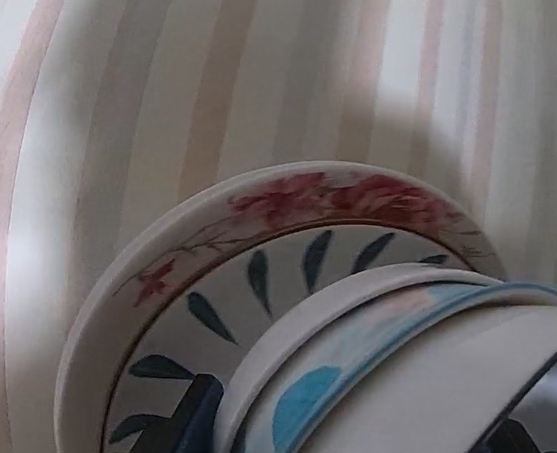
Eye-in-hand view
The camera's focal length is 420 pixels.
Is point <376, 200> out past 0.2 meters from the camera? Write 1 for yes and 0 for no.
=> 0
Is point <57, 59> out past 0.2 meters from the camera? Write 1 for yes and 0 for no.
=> 0
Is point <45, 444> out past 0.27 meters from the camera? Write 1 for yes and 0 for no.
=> 0
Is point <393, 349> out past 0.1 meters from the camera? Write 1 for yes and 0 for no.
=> 0
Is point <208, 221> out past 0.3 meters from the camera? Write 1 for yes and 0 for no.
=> 0
